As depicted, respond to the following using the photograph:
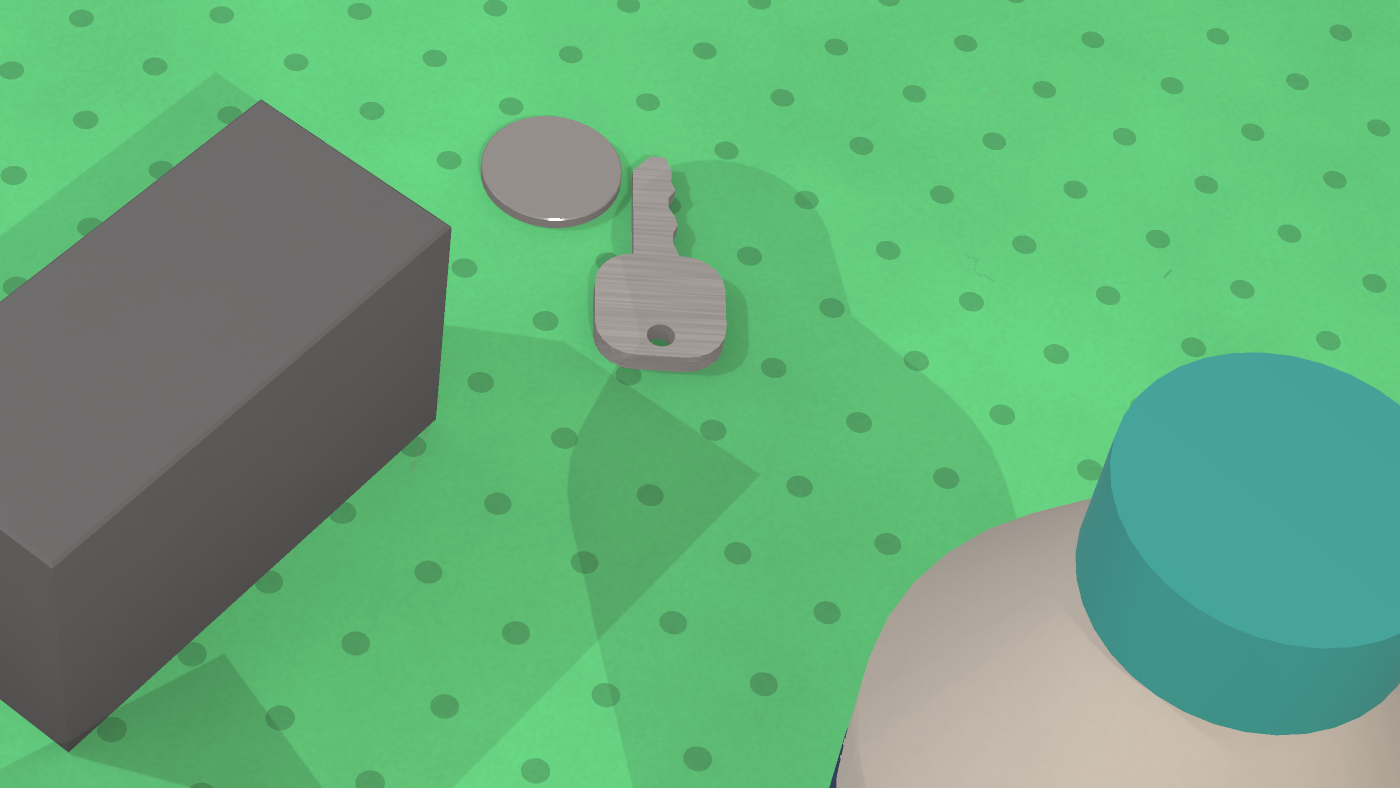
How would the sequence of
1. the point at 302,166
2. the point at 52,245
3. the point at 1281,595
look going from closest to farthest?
the point at 1281,595
the point at 302,166
the point at 52,245

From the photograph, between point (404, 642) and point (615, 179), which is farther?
point (615, 179)

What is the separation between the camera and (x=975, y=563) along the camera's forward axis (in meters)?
0.28

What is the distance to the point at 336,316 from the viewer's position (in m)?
0.36

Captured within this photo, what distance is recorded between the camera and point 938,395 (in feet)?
1.38

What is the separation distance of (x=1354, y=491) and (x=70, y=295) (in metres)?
0.18

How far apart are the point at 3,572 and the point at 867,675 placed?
0.392ft

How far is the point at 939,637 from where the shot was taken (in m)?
0.27

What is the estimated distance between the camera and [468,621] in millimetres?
388

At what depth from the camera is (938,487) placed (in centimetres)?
41.1

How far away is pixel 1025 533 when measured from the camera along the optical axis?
273 millimetres

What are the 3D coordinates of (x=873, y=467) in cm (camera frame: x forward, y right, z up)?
(41.2, 2.4, -1.0)

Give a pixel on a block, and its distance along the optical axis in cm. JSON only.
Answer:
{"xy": [200, 403], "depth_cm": 35.4}

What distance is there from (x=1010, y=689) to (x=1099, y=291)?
0.19 metres

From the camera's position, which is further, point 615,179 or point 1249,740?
point 615,179

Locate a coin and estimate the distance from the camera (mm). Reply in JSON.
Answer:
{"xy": [551, 172], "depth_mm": 436}

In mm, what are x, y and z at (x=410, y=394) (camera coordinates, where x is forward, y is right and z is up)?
(395, -38, 0)

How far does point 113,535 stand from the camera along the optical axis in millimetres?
345

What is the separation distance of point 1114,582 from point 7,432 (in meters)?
0.16
